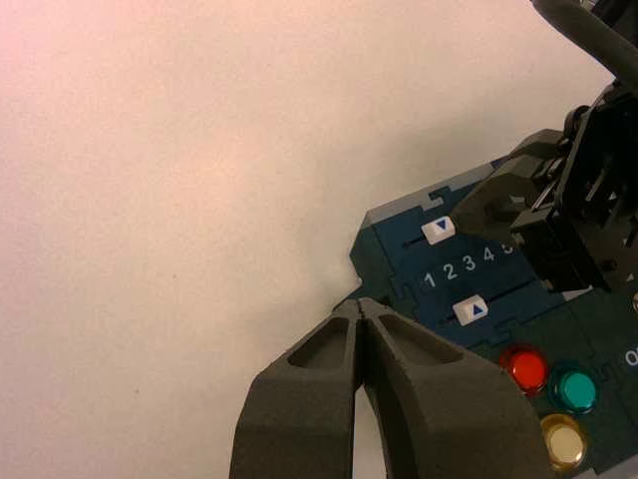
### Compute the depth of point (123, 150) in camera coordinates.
39.3 centimeters

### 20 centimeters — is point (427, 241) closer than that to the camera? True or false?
False

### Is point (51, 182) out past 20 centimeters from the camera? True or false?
True

